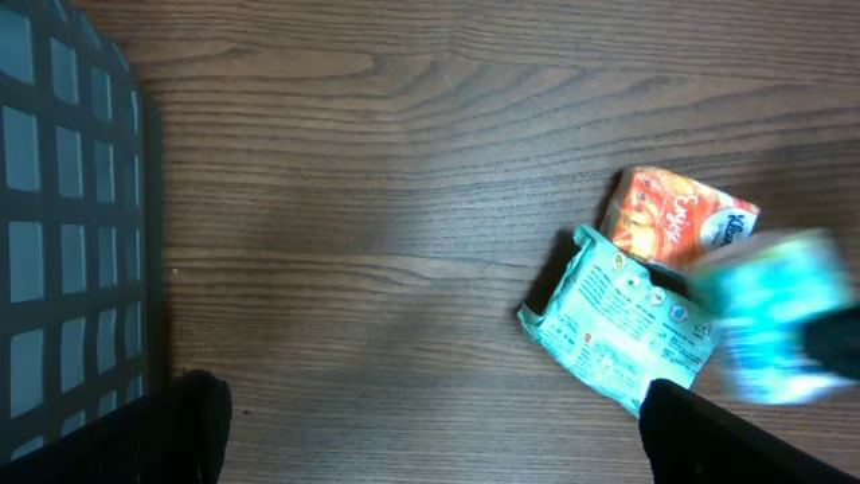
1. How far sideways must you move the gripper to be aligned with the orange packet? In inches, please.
Right: 5.5 inches.
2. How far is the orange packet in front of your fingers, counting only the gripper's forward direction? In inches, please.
Approx. 6.3 inches.
